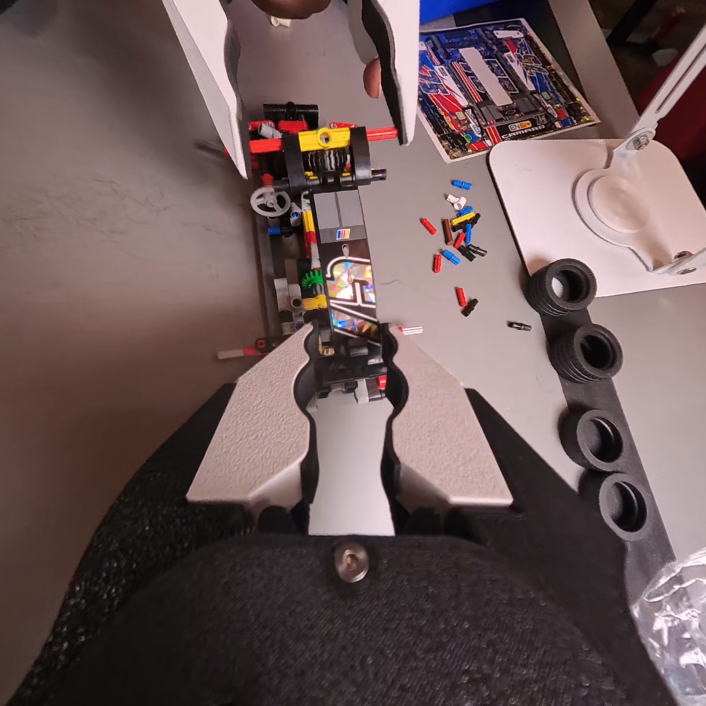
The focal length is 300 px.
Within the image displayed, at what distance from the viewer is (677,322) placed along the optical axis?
0.264 metres

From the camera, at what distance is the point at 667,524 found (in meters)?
0.214

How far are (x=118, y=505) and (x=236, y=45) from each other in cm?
17.0

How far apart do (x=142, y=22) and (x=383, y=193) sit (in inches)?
10.42

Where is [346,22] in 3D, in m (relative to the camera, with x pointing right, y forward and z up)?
(-0.007, 0.302, 0.337)

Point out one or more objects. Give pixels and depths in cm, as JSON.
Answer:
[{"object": "shiny holographic sticker", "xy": [351, 282], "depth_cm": 14.0}]

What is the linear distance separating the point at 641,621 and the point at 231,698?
0.282 metres

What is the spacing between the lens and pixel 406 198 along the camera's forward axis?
256mm

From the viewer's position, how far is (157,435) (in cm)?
18.1

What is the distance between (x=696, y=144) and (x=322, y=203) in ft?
7.102

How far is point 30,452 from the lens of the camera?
169mm

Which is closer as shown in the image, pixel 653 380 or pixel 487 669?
pixel 487 669

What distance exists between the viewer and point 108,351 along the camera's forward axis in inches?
7.45

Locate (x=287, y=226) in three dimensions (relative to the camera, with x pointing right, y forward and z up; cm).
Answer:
(-4.5, 20.5, 8.8)

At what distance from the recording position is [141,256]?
0.208 meters

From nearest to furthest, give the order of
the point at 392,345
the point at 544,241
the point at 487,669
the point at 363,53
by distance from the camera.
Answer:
the point at 487,669, the point at 392,345, the point at 363,53, the point at 544,241

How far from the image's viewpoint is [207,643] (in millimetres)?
41

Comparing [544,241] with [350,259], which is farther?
[544,241]
